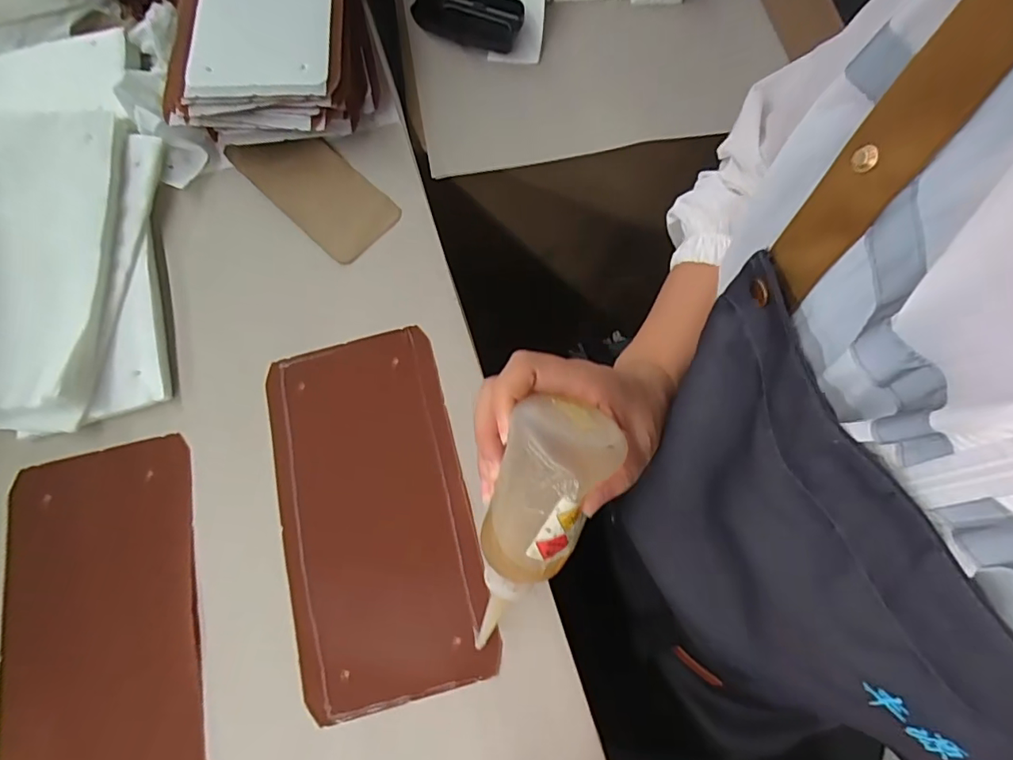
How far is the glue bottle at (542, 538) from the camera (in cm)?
29.4
